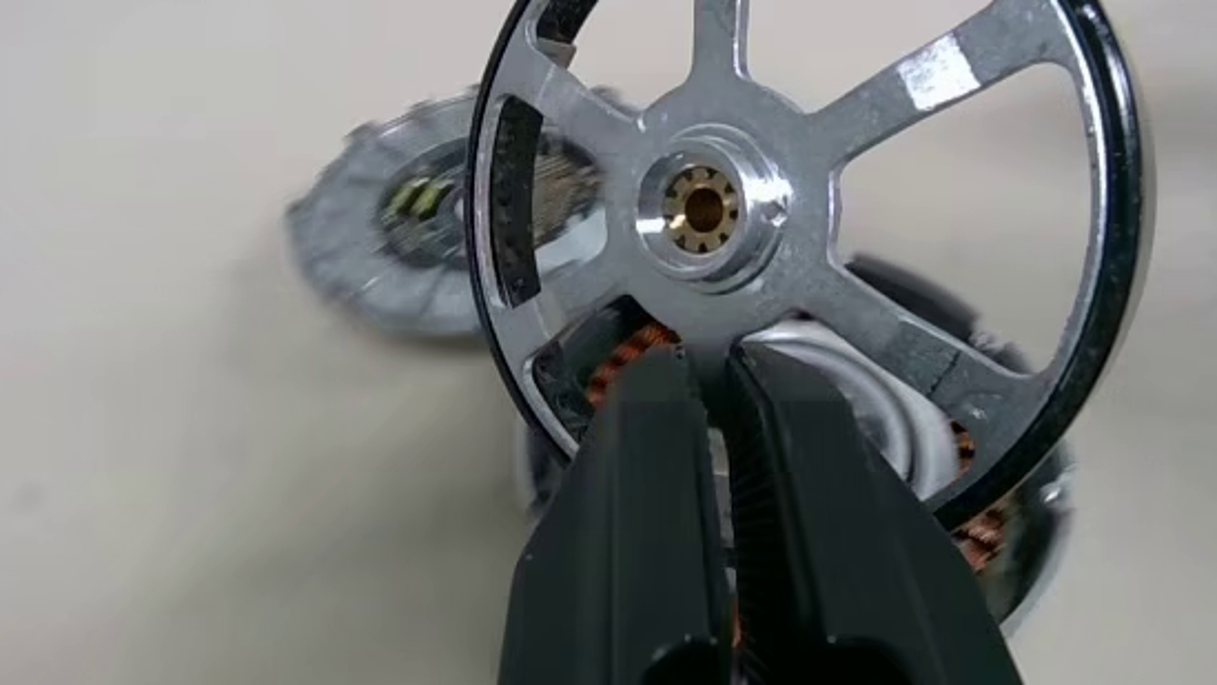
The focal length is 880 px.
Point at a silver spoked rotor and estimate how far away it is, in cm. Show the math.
Pixel: (717, 174)
Edges: (480, 96), (1150, 220)
Apparent span = √((1150 - 480)² + (220 - 96)²) = 681 px
Actual span ≈ 7.8 cm
Distance = focal length · actual span / apparent span = 880 · 7.8 / 681 = 10.1 cm
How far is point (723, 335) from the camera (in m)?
0.10
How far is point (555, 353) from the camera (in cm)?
11.9
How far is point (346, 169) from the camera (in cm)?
21.9
